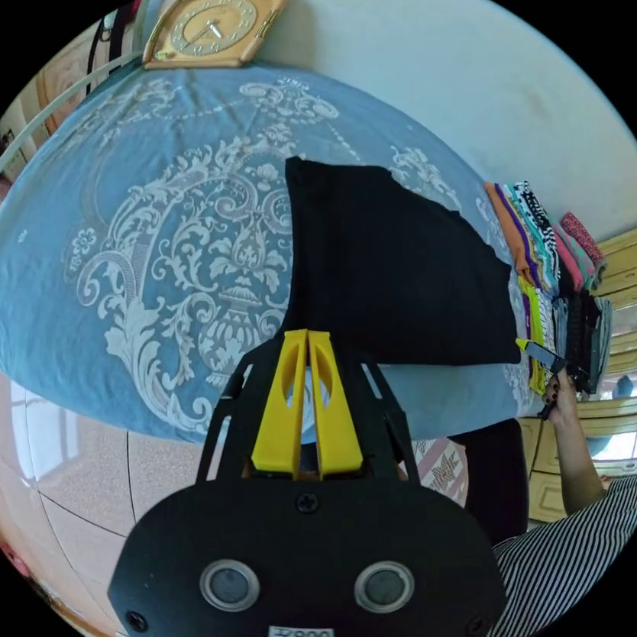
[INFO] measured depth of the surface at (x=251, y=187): 14.3 in.
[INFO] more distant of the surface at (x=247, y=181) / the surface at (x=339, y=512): The surface at (x=247, y=181).
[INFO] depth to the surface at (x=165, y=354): 9.7 in.
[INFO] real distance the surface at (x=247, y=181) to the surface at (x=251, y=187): 0.7 in.
